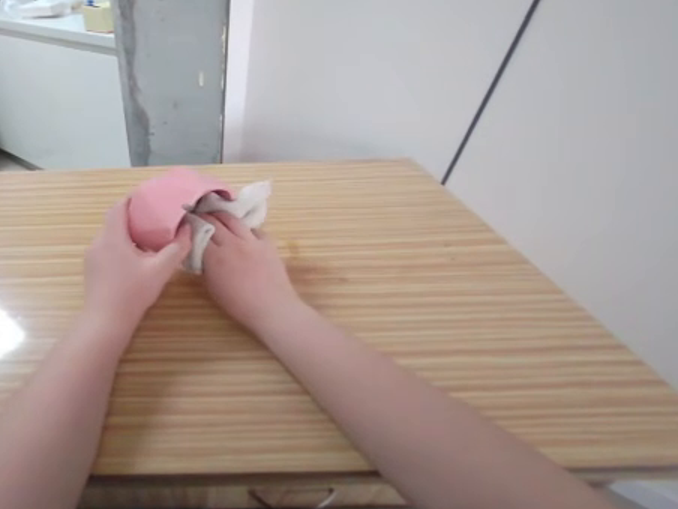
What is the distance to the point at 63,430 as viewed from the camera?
0.292 meters

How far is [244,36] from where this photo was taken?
2.280 ft

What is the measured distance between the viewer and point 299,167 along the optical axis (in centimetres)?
66.6

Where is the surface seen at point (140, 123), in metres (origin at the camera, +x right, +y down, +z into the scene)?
(-0.392, -0.355, 0.890)

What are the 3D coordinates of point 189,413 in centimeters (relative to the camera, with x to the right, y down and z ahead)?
(-10.9, 15.5, 37.1)

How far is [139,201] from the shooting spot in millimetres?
368

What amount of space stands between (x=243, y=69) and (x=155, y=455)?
718 mm

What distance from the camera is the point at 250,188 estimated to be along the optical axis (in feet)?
1.472

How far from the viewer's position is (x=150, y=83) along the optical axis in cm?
78.0

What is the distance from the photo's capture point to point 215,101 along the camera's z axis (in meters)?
0.742

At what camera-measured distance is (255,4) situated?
2.083 feet

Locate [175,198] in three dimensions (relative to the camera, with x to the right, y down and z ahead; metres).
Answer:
(-0.126, -0.055, 0.370)

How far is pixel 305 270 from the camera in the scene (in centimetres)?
51.9
